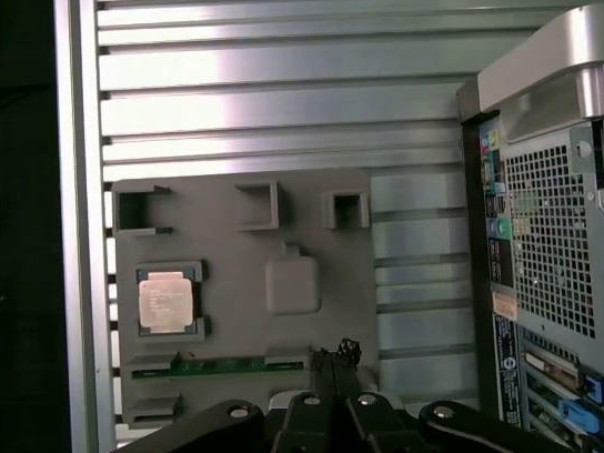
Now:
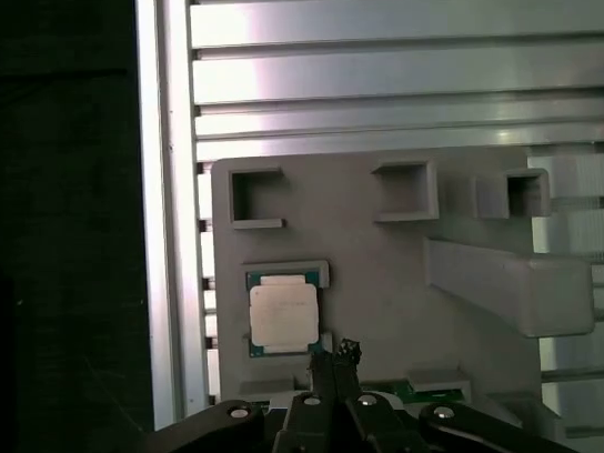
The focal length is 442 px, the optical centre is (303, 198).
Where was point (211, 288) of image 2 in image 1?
[115, 282]
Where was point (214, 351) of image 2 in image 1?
[116, 332]
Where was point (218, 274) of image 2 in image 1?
[118, 271]
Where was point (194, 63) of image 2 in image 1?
[102, 103]
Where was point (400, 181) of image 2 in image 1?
[264, 197]
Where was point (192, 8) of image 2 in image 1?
[101, 58]
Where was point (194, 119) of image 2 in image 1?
[102, 147]
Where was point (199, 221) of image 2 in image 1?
[105, 229]
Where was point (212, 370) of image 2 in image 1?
[115, 347]
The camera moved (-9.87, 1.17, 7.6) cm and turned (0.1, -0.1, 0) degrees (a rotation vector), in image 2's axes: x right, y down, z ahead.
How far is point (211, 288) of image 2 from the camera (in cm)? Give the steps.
Same point in image 1: (115, 282)
Lens distortion: small
Corrected for the turn = (115, 282) rotated by (-0.1, 0.1, 0) degrees = (116, 283)
Disparity in x = 116 - 211 = -95 px
Pixels from centre = 116 - 303 = -187 px
Depth = (focal length × move right - pixels from centre × move ahead) / disparity = (442 × (-9.87) - (-187) × 7.6) / (-95) = (-4362.54 - (-1421.2)) / (-95) = -2941.34 / (-95) = 31.0 cm
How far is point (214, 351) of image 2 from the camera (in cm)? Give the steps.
Same point in image 1: (116, 332)
Lens distortion: small
Corrected for the turn = (116, 332) rotated by (-0.1, 0.1, 0) degrees = (117, 333)
Disparity in x = 117 - 214 = -97 px
Pixels from centre = 117 - 303 = -186 px
Depth = (focal length × move right - pixels from centre × move ahead) / disparity = (442 × (-9.87) - (-186) × 7.6) / (-97) = (-4362.54 - (-1413.6)) / (-97) = -2948.94 / (-97) = 30.4 cm
